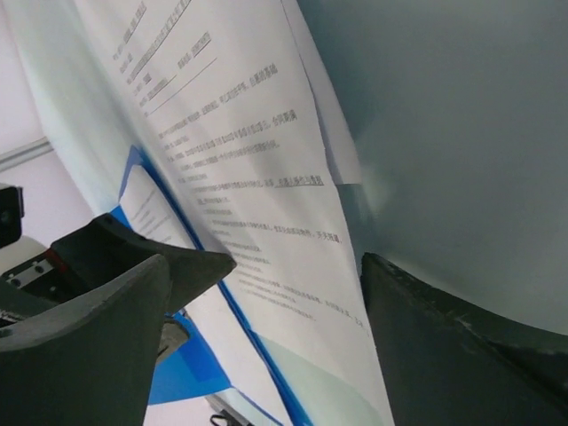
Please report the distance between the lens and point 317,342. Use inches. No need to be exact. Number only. 9
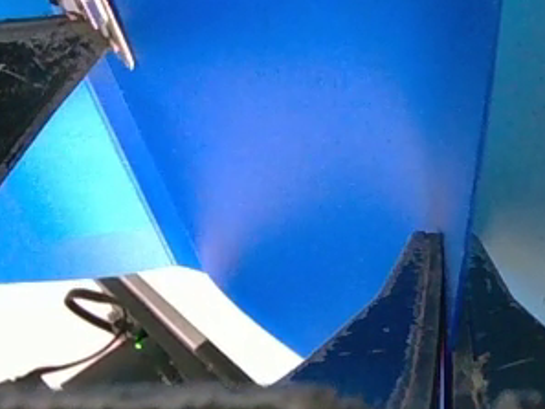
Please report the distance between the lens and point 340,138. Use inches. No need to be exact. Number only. 7
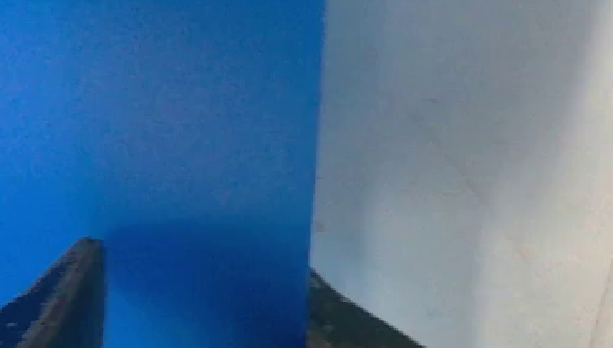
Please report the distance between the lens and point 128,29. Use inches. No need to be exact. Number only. 5
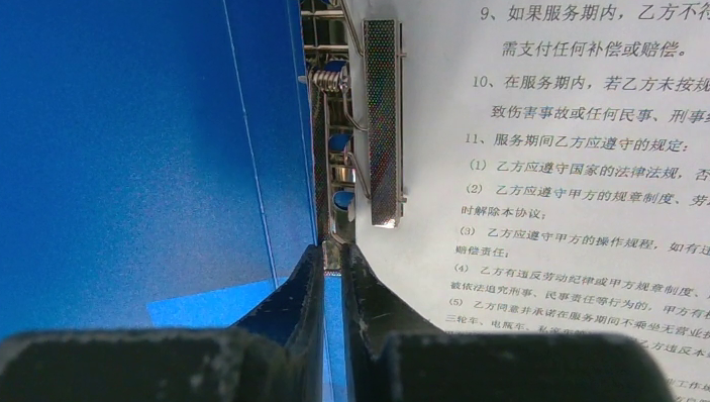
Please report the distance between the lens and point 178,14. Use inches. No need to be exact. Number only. 5
